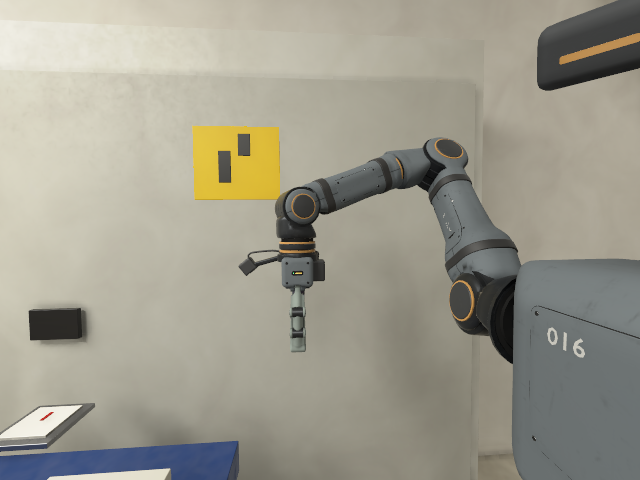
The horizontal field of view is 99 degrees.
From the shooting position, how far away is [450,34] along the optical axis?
169.3cm

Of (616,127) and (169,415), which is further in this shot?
(616,127)

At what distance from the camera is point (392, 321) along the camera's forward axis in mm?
1203

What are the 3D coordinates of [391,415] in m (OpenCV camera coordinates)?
(0.319, 0.784, 1.220)

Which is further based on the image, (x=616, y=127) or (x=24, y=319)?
(x=616, y=127)

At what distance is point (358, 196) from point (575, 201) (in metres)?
2.078

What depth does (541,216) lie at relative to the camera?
1.785 m

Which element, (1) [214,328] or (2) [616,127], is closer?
(1) [214,328]

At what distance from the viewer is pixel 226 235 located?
1.136 meters

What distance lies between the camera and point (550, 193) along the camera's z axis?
1.783 meters

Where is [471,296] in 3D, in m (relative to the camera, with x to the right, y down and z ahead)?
(0.218, 0.081, 0.393)

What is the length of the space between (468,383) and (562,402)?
3.947ft

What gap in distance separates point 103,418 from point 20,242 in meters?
0.785

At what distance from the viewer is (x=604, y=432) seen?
0.213 meters

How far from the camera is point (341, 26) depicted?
1643 mm

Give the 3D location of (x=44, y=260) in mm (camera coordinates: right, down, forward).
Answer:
(-1098, 82, 1089)

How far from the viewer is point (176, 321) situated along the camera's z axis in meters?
1.136

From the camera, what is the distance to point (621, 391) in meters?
0.201

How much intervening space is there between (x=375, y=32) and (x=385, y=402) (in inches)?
80.05

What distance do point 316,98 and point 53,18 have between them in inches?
65.31

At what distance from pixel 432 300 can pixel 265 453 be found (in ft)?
3.241
